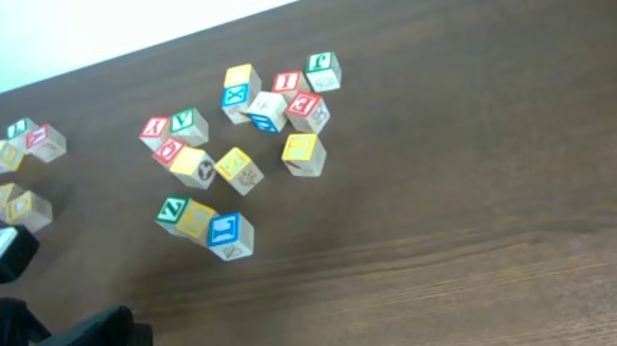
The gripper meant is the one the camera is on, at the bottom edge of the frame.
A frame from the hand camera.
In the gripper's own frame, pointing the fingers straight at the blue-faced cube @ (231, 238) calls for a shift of 12.2 cm to the left and 16.0 cm down.
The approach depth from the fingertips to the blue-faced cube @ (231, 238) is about 27.7 cm.
